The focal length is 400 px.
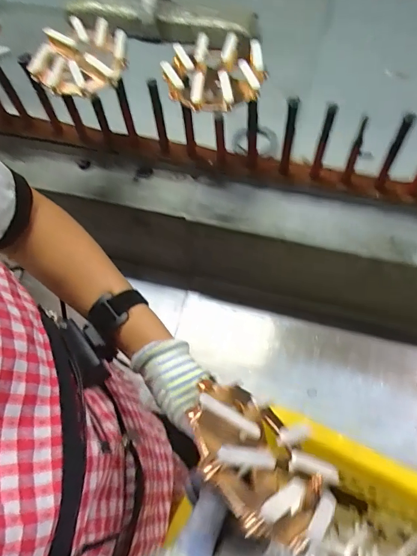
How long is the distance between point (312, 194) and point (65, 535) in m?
0.550

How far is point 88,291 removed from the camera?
1.294 ft

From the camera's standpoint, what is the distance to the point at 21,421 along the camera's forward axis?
0.890ft

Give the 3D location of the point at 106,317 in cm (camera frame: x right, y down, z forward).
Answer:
(-9.7, 3.7, 38.3)

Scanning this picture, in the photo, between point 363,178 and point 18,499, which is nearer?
point 18,499

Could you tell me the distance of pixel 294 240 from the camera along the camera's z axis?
0.632m

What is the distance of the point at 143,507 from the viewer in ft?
1.371

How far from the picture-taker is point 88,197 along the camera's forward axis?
2.339 ft

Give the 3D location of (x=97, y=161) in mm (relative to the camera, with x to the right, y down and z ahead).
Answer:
(-203, -213, 738)

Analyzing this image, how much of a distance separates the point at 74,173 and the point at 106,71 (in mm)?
225

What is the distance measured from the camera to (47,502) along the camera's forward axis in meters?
0.259

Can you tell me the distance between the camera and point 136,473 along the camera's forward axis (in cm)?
42.5

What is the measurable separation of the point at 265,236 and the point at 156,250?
0.791 feet

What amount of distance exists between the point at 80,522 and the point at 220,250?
0.487 m

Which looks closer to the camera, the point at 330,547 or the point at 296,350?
the point at 330,547

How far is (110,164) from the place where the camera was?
735 millimetres

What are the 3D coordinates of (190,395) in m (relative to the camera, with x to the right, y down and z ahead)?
(-0.015, 0.097, 0.333)

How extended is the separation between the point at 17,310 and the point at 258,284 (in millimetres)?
515

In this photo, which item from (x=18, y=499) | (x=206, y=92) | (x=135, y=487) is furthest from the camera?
(x=206, y=92)

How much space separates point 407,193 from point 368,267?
13.1 cm

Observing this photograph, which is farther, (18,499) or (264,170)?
(264,170)

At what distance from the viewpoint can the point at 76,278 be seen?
1.297 feet

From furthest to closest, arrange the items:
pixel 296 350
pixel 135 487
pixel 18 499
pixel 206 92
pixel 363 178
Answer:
pixel 296 350 → pixel 363 178 → pixel 206 92 → pixel 135 487 → pixel 18 499
